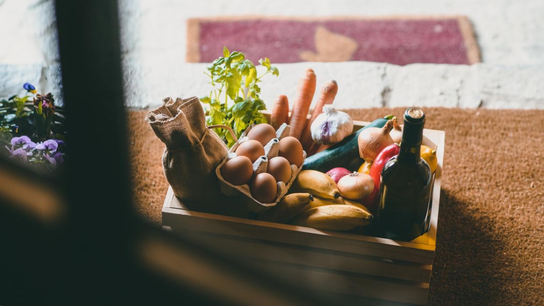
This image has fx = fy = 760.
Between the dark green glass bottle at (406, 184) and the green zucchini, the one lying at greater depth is the green zucchini.
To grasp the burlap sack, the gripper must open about 96 millimeters.
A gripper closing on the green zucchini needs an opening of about 43 millimeters.
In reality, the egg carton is 110 millimeters wide.
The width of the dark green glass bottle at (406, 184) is 72 millimeters.
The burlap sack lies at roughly 1131 millimeters from the camera.
